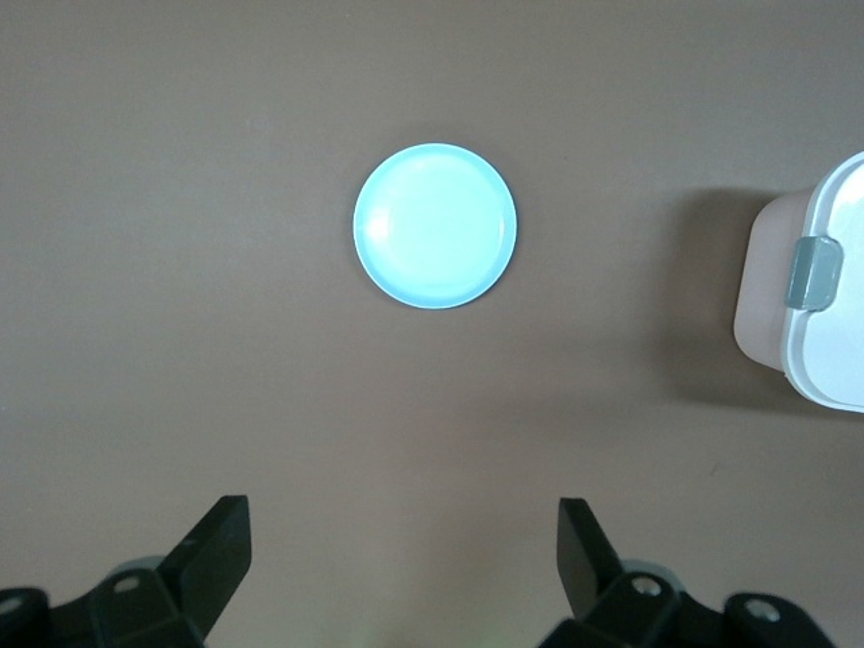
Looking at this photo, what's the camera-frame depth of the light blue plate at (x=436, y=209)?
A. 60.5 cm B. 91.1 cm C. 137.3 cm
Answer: A. 60.5 cm
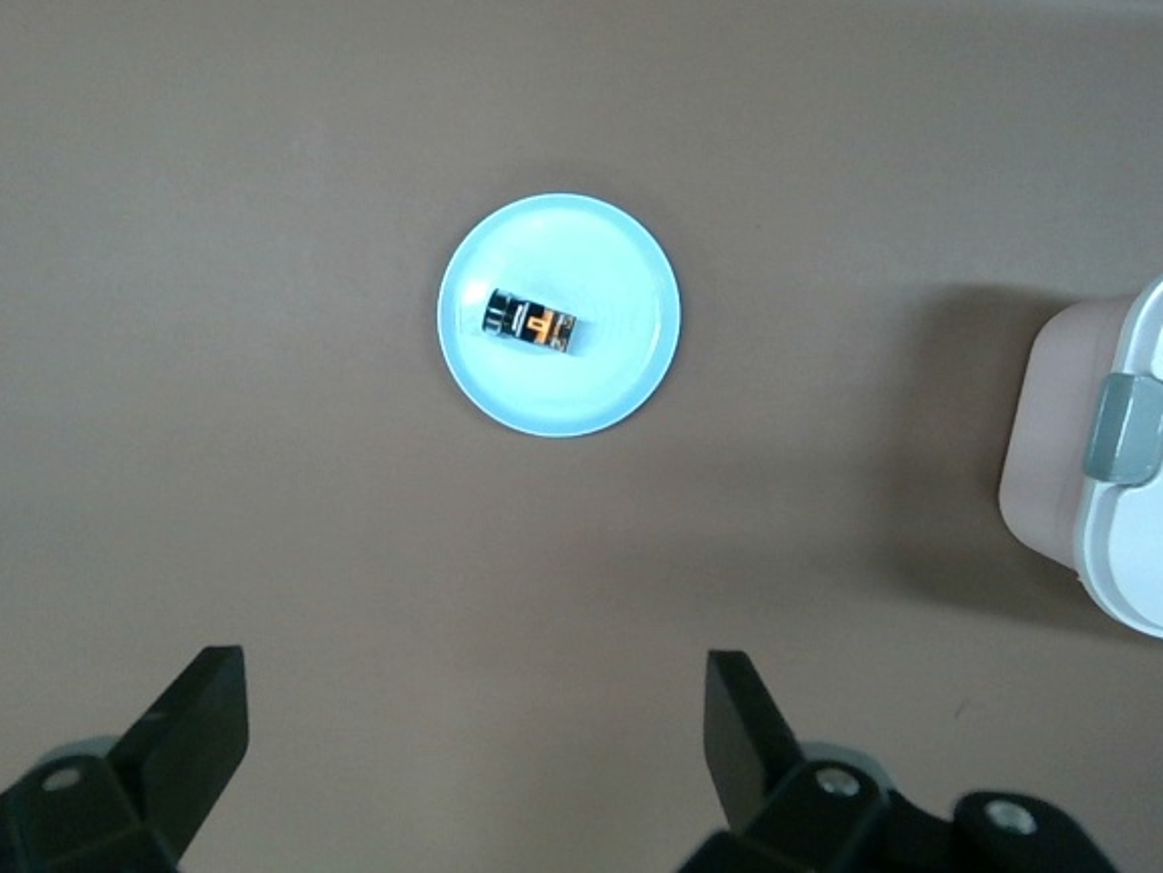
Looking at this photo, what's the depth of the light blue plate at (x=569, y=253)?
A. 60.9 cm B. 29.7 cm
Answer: A. 60.9 cm
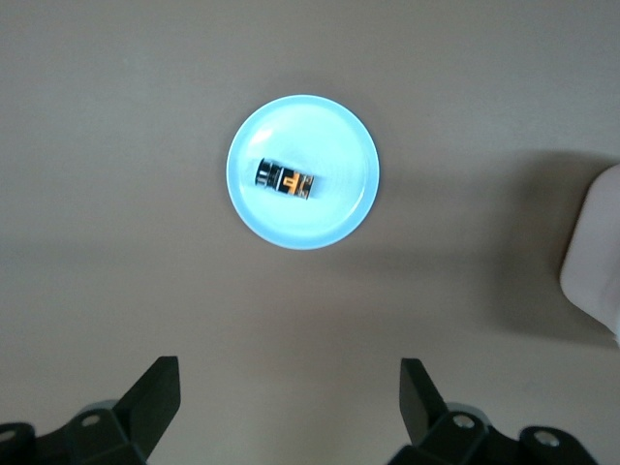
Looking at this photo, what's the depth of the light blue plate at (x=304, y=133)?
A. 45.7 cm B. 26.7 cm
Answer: A. 45.7 cm
